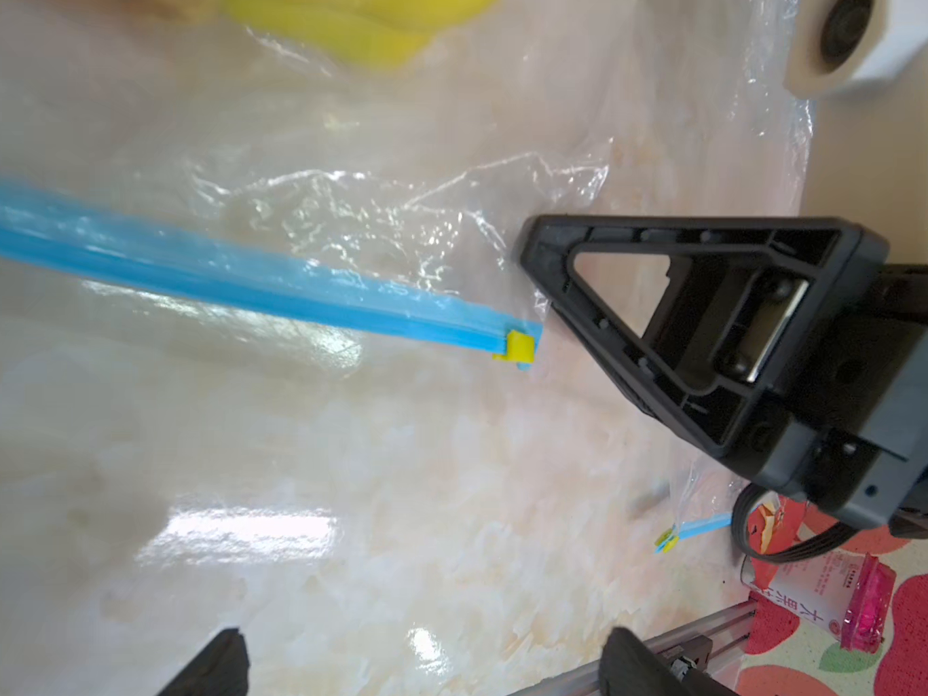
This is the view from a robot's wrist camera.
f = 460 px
the yellow slider at x=518, y=344 approach-axis distance ahead of gripper ... 11.8 cm
the blue zip strip at x=137, y=252 left/right from fingers ... left 6.6 cm
approach-axis distance from fingertips to the blue zip strip at x=137, y=252 ... 4.4 cm
the yellow slider at x=518, y=344 side relative to gripper (left/right) ... right
Image vertical correction to aim the jaws at the blue zip strip at x=137, y=252 ... up
